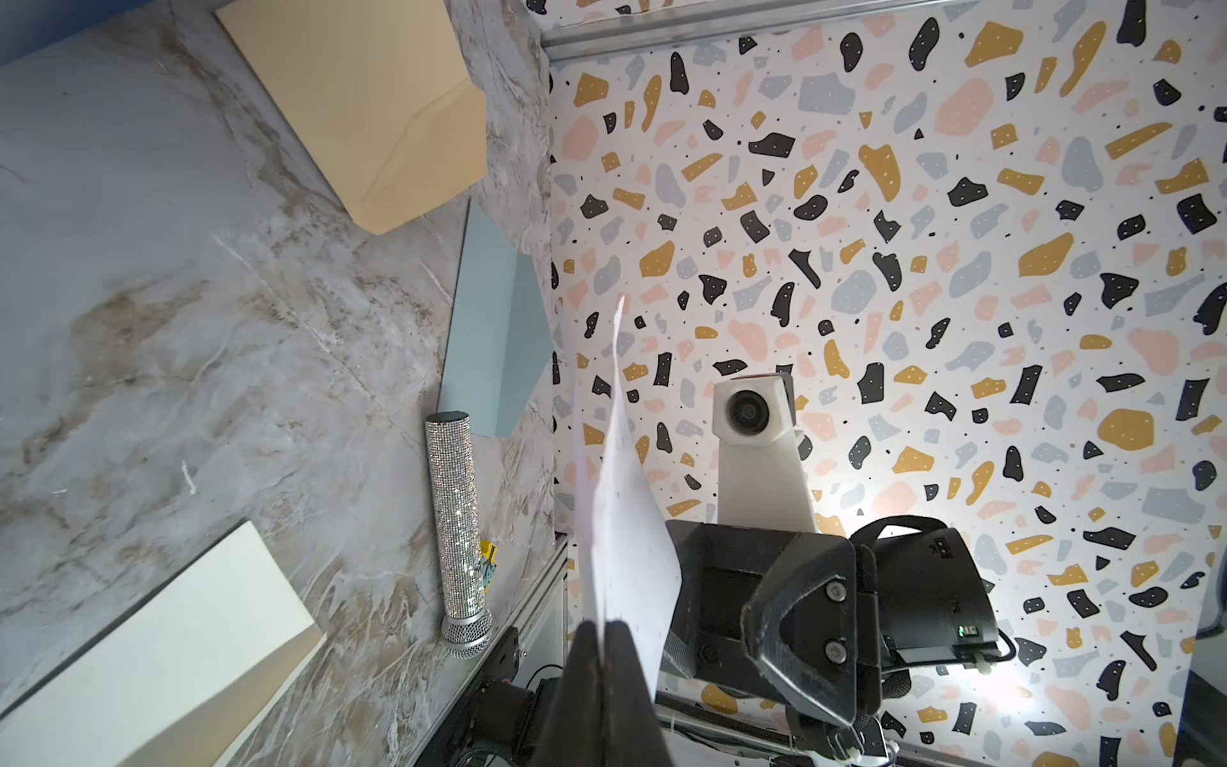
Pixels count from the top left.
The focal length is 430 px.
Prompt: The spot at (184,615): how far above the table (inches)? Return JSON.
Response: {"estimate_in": 0.0}

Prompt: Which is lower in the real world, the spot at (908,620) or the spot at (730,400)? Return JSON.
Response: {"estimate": "spot at (730,400)"}

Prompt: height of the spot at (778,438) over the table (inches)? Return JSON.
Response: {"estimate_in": 11.3}

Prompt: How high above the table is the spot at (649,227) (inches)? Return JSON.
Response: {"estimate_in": 5.2}

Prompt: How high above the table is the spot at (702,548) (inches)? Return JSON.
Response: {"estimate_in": 10.0}

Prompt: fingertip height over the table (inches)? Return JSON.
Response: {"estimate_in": 9.4}

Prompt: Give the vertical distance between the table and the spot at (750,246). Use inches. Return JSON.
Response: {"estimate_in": 11.0}

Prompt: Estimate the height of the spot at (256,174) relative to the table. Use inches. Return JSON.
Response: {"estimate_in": 0.0}

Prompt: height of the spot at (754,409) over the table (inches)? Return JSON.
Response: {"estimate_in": 10.8}

